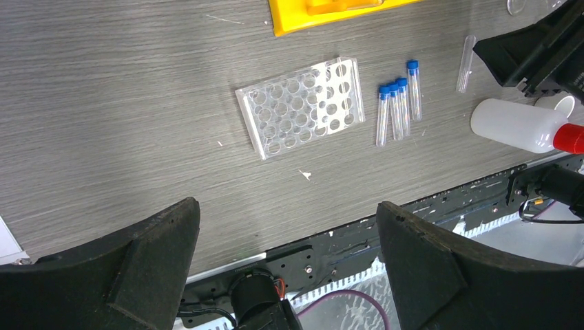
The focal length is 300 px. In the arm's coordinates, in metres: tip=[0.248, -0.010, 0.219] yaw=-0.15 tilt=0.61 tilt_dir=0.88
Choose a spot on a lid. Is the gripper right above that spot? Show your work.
Lid: at (568, 139)
Where the gripper would land: (225, 121)
Error right in the picture ~ 0.390 m
Error up in the picture ~ -0.024 m
Picture right, in the arm's axes = (cos(yaw), sin(yaw)) = (cos(-0.15), sin(-0.15)) = (0.989, -0.149)
Picture up, in the arm's axes = (-sin(yaw), cos(yaw)) = (0.149, 0.989)
Move = error right * picture right + error up * picture up = 0.390 * (0.989, -0.149) + (-0.024) * (0.149, 0.989) = (0.382, -0.082) m
New position = tip + move = (0.248, -0.010) + (0.382, -0.082) = (0.630, -0.092) m
Distance to move = sqrt(0.382**2 + (-0.082)**2) = 0.391 m
Lined up (within 0.02 m)? 0.391 >= 0.02, so no
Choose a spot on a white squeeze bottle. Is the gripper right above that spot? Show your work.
White squeeze bottle: at (534, 128)
Where the gripper would land: (225, 121)
Error right in the picture ~ 0.382 m
Error up in the picture ~ -0.018 m
Picture right, in the arm's axes = (cos(yaw), sin(yaw)) = (cos(-0.15), sin(-0.15)) = (0.989, -0.149)
Picture up, in the arm's axes = (-sin(yaw), cos(yaw)) = (0.149, 0.989)
Move = error right * picture right + error up * picture up = 0.382 * (0.989, -0.149) + (-0.018) * (0.149, 0.989) = (0.375, -0.075) m
New position = tip + move = (0.248, -0.010) + (0.375, -0.075) = (0.623, -0.085) m
Distance to move = sqrt(0.375**2 + (-0.075)**2) = 0.382 m
Lined up (within 0.02 m)? 0.382 >= 0.02, so no
